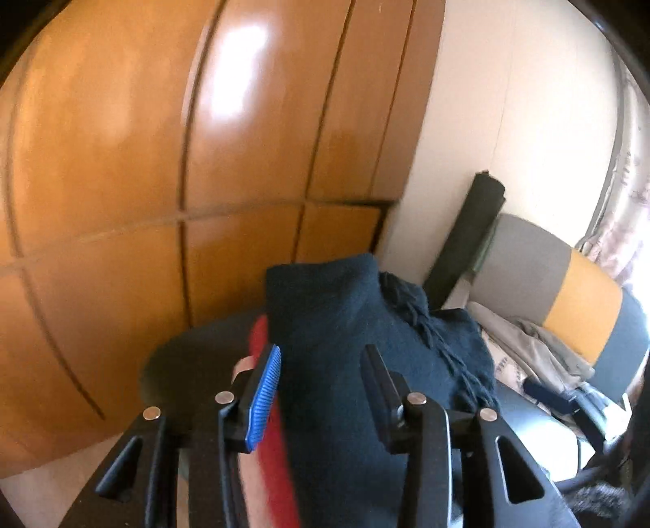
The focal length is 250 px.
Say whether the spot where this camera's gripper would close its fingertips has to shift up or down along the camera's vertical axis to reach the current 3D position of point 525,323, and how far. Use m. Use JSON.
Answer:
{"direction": "down", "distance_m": 0.128}

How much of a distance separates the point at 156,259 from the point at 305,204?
1.380 ft

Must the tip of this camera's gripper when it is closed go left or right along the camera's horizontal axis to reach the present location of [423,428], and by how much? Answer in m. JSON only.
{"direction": "right", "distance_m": 0.031}

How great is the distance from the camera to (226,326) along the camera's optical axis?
1.542 ft

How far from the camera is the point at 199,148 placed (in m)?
0.393

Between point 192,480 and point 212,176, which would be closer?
point 192,480

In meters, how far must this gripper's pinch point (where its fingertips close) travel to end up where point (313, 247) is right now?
0.686

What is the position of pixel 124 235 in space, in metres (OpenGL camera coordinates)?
(-0.370, 0.092, -0.366)

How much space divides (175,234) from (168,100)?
10.84 inches

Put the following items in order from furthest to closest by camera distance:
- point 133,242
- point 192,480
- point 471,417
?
point 133,242, point 471,417, point 192,480

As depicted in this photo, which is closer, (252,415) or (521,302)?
(252,415)

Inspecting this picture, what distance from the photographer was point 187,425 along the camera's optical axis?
0.065 meters

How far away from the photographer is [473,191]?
39.43 inches

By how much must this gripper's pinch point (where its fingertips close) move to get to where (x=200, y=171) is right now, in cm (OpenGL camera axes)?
(-23.4, 25.5, -29.0)

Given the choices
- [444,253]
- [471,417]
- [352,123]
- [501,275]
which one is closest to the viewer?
[471,417]

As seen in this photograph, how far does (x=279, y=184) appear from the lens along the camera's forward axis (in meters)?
0.584

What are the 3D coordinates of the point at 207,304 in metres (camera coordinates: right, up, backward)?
(-0.291, -0.055, -0.611)

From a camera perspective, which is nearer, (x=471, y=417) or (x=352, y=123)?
(x=471, y=417)

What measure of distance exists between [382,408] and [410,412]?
0.034 ft

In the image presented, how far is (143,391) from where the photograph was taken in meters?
0.322

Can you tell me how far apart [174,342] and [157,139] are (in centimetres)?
37.4

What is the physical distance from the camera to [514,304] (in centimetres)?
80.0

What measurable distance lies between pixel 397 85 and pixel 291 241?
72.0cm

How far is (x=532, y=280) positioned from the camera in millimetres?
754

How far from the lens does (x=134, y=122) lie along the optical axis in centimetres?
27.0

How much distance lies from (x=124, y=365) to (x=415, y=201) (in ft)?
4.688

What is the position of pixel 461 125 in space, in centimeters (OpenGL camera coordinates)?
(71.6, 79.6, -92.9)
